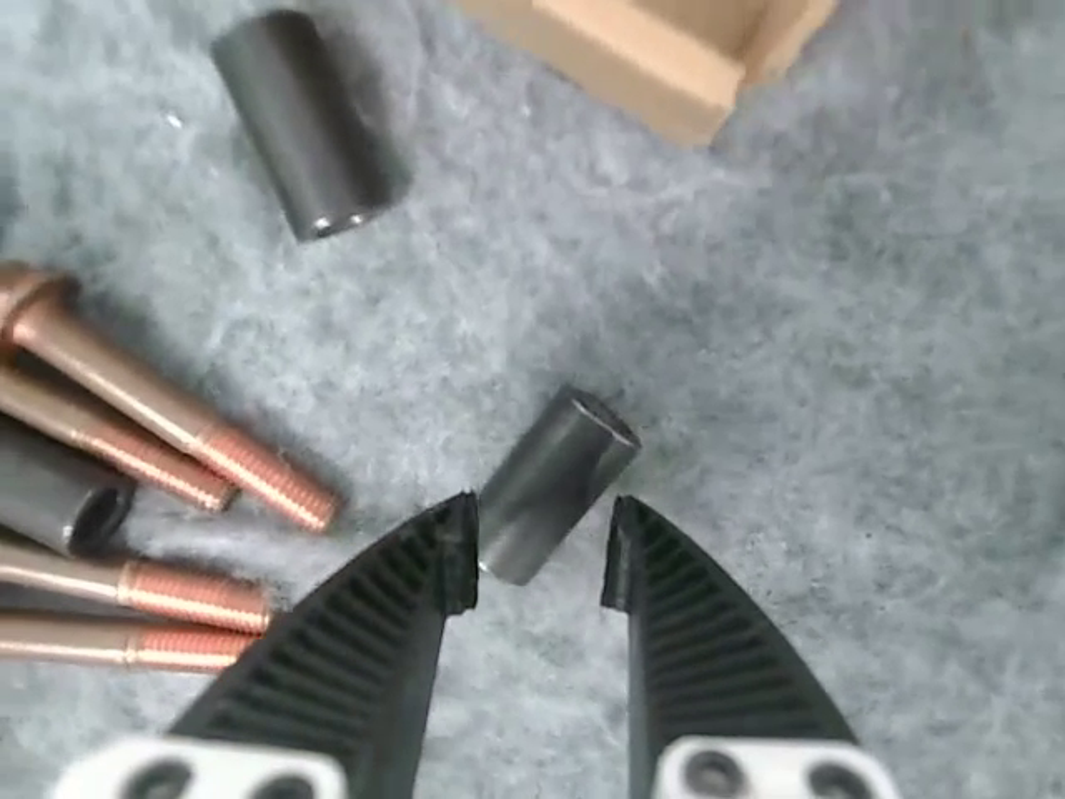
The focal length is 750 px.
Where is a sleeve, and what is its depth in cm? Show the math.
Pixel: (558, 483)
Edges: (507, 456), (581, 518)
Size in pixels = √((581 - 507)² + (518 - 456)²) = 97 px
Real size ≈ 1.8 cm
Depth = focal length × real size / size in pixels = 750 × 1.8 / 97 = 13.9 cm
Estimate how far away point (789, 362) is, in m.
0.135
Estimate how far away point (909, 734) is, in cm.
14.7
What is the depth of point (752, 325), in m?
0.135
